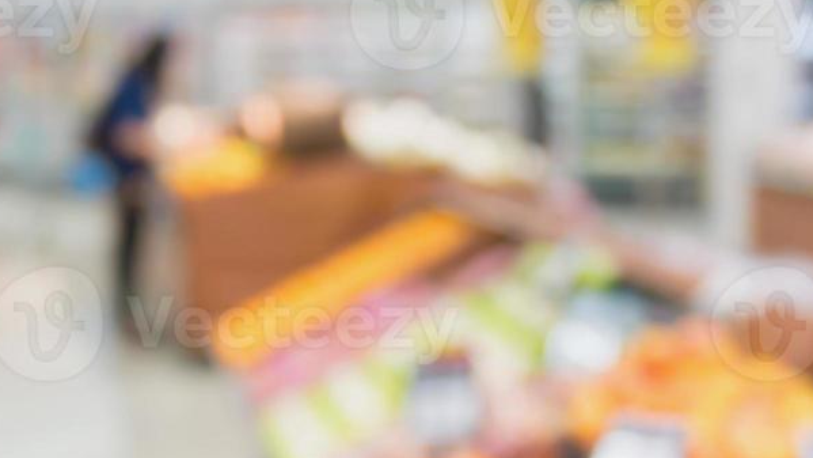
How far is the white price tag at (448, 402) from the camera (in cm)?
391.8
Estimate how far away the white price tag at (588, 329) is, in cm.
473.4
